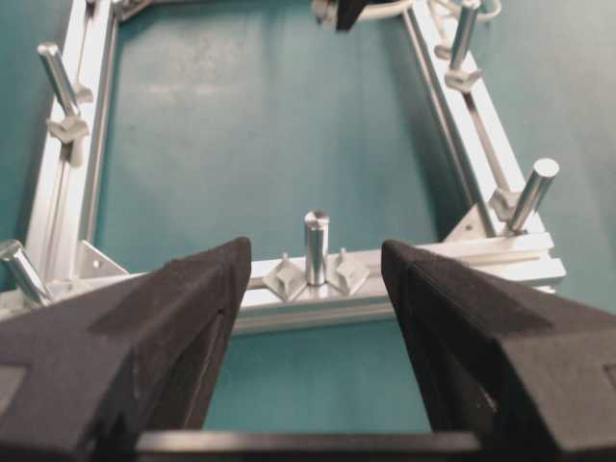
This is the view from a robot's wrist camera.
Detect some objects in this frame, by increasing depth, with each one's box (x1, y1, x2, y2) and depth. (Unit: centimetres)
silver metal peg: [304, 211, 329, 286], 30.1 cm
silver metal peg: [0, 240, 53, 306], 31.0 cm
silver metal peg: [509, 158, 559, 233], 32.1 cm
silver aluminum frame: [0, 0, 566, 334], 36.8 cm
silver metal peg: [37, 42, 81, 116], 37.9 cm
silver metal peg: [449, 0, 481, 70], 42.8 cm

